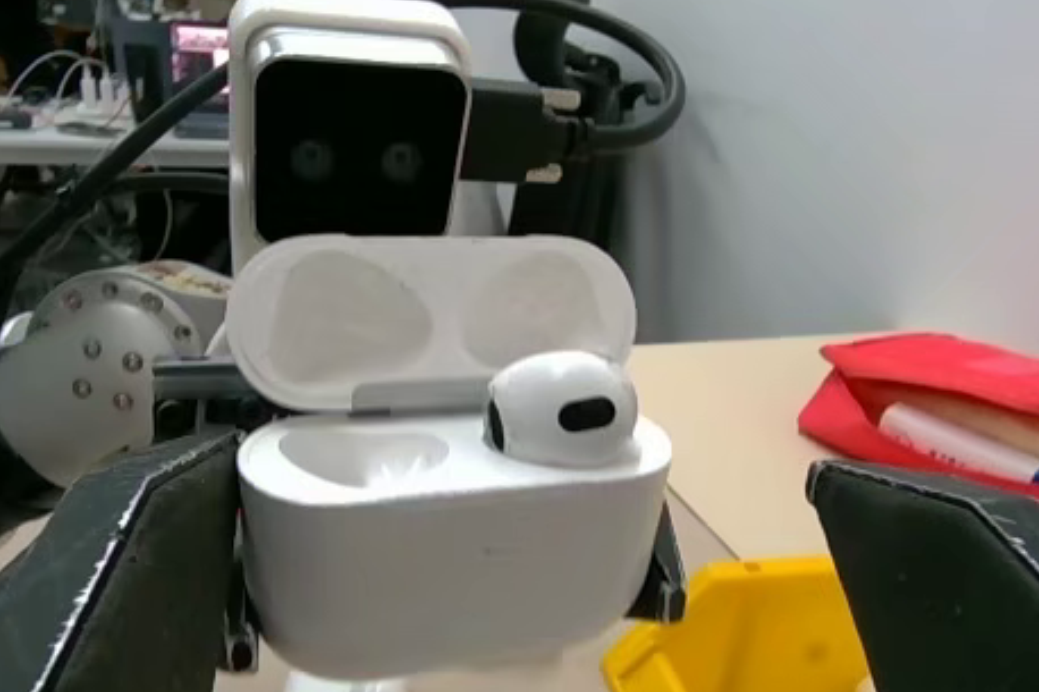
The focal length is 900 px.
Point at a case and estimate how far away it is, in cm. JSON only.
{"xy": [407, 552], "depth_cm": 10.0}
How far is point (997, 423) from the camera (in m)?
0.562
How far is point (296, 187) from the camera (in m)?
0.171
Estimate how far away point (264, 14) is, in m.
0.163
